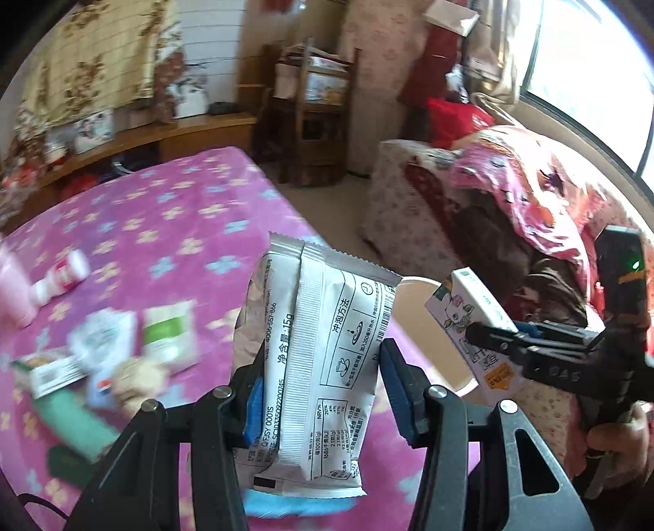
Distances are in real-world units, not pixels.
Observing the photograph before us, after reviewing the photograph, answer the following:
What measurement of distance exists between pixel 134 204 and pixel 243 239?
291 millimetres

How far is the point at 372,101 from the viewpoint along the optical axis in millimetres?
1282

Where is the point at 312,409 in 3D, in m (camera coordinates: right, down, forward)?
(-0.006, 0.053, 0.095)

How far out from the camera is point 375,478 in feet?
0.59

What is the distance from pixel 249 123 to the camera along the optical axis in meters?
1.15

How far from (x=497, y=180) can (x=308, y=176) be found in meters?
1.09

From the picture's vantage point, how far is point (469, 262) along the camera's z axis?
2.101 ft

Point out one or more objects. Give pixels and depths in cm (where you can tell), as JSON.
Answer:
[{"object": "green-white pack", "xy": [168, 335], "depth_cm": 22.3}, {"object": "white foil snack packet", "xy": [319, 360], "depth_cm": 10.2}, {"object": "sofa", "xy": [402, 218], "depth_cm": 88.1}, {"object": "pink flowered tablecloth", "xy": [172, 229], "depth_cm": 36.0}, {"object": "small yoghurt bottle", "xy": [61, 278]}, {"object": "green roll", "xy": [78, 421]}]

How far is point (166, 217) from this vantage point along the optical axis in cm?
37.9

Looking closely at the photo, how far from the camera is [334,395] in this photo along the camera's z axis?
0.10 m

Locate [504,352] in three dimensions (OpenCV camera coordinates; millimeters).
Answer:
(114, 46, 128)

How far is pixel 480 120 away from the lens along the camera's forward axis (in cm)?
72.7

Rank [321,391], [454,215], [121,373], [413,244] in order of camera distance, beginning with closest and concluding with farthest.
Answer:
[321,391]
[121,373]
[454,215]
[413,244]

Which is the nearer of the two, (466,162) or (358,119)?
(466,162)

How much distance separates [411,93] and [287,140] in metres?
0.82

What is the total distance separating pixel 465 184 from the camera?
57.9cm

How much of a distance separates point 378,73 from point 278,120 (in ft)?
2.33

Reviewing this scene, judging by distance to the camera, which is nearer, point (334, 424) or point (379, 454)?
point (334, 424)
